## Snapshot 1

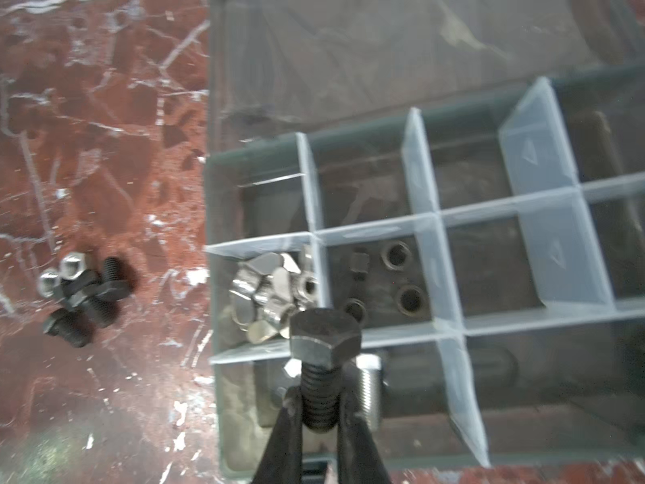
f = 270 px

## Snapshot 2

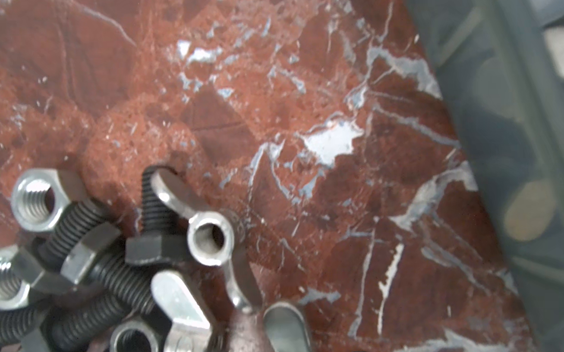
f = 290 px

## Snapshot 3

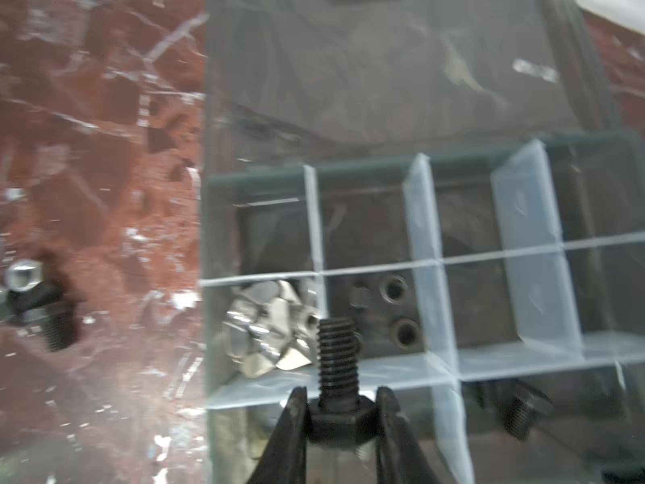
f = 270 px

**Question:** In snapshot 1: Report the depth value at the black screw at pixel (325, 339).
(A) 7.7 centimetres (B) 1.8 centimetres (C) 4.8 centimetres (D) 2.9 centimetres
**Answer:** A

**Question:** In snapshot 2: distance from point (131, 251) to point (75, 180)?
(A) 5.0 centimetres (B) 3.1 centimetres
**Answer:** A

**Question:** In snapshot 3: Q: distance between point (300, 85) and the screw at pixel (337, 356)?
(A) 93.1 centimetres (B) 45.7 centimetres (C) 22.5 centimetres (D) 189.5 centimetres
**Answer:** C

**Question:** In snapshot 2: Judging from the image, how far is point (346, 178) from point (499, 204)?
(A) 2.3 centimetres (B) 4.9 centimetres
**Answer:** B

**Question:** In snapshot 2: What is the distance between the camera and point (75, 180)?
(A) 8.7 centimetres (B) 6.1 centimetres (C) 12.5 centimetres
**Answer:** C

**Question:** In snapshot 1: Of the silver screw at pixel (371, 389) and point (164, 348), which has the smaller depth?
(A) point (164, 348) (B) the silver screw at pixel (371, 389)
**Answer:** B

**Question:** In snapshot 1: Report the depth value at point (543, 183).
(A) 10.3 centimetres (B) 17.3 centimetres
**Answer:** B

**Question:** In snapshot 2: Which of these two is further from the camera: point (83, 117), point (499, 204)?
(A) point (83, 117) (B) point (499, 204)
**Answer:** A

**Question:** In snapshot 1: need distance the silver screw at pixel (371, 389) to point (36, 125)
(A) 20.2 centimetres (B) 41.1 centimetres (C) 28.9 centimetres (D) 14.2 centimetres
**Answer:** B

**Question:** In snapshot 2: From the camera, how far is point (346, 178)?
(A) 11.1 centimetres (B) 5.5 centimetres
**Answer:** A

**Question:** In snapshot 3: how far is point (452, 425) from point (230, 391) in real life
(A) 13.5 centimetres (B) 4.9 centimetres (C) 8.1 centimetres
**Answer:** A

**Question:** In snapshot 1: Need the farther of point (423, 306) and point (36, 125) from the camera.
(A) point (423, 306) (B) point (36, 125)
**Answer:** B

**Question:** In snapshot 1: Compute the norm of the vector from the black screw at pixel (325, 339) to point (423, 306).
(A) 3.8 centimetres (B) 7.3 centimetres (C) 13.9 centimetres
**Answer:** C

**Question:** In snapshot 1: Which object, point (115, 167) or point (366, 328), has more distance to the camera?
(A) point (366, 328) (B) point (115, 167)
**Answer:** B

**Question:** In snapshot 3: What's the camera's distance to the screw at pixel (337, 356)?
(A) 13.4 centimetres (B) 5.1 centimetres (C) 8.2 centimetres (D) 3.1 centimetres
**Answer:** C

